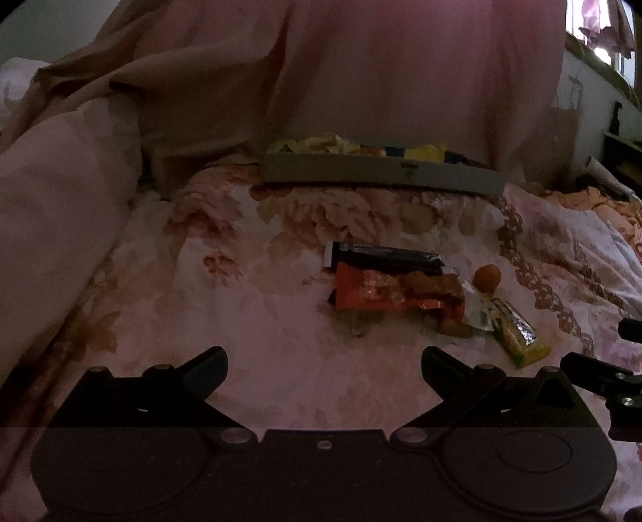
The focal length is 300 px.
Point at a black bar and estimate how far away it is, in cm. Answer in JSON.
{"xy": [385, 257], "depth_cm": 33.3}
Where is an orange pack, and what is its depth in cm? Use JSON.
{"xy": [395, 291], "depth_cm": 27.1}
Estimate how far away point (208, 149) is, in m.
0.416
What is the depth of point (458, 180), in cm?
35.8
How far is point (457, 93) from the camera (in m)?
0.544
